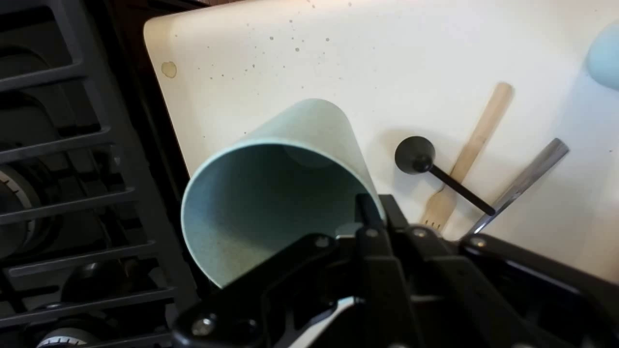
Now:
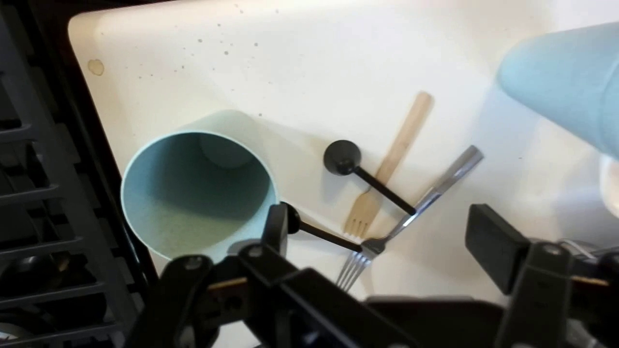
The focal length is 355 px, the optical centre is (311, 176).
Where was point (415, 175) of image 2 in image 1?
[495, 171]
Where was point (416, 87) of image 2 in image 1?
[494, 79]
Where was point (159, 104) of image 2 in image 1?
[229, 104]
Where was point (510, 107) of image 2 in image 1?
[600, 94]
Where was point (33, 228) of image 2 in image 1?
[103, 232]
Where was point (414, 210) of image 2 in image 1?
[492, 209]
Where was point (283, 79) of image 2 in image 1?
[354, 74]
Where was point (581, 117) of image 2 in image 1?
out of view
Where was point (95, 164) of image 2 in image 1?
[165, 167]
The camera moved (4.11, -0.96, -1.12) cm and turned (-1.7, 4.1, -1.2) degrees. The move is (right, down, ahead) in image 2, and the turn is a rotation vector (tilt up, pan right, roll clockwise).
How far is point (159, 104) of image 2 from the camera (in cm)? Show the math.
Same point in image 1: (229, 104)
Lens distortion: small
Without the rotation = (229, 104) rotated by (1.7, -4.1, 1.2) degrees = (203, 89)
Disparity in x = 203 - 159 = 44 px
Pixels from centre = 203 - 311 = -108 px
Depth = (focal length * move right - pixels from centre * move ahead) / disparity = (355 * 4.11 - (-108) * (-1.12)) / 44 = (1459.05 - 120.96) / 44 = 1338.09 / 44 = 30.4 cm
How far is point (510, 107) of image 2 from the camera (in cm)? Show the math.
Same point in image 1: (600, 94)
Lens distortion: small
Without the rotation = (600, 94) rotated by (1.7, -4.1, 1.2) degrees = (563, 93)
Disparity in x = 563 - 510 = 53 px
Pixels from centre = 563 - 311 = 252 px
Depth = (focal length * move right - pixels from centre * move ahead) / disparity = (355 * 4.11 - 252 * (-1.12)) / 53 = (1459.05 - (-282.24)) / 53 = 1741.29 / 53 = 32.9 cm
